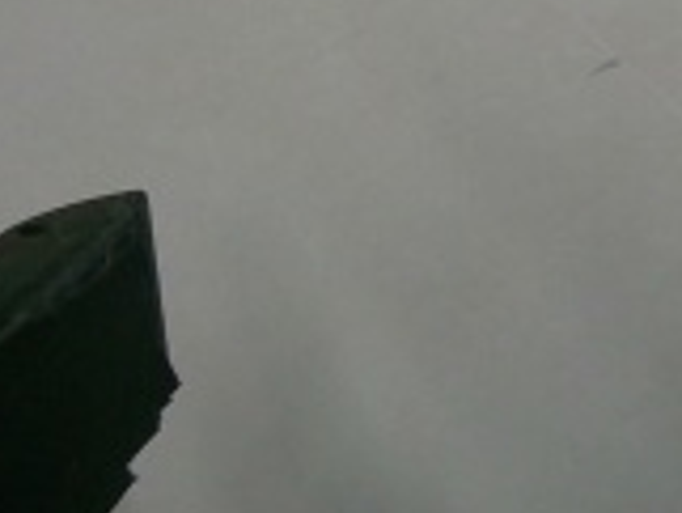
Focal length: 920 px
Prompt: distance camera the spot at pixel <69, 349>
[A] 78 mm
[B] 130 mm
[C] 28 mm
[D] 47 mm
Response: A

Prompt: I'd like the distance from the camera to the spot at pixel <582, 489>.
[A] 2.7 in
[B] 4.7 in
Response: B

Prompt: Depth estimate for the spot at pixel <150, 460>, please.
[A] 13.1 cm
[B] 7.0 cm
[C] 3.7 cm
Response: A

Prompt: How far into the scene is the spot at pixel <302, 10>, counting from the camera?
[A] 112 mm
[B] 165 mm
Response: B

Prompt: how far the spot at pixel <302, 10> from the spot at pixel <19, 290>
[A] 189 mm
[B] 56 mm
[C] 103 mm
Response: C

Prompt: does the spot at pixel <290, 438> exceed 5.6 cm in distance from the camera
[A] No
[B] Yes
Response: B

